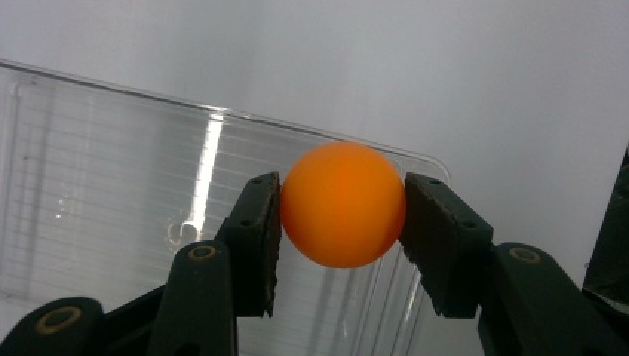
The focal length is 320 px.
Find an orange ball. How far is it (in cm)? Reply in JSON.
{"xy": [343, 196], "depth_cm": 8.1}
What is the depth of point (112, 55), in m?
0.208
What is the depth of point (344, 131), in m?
0.204
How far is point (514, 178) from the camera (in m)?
0.201
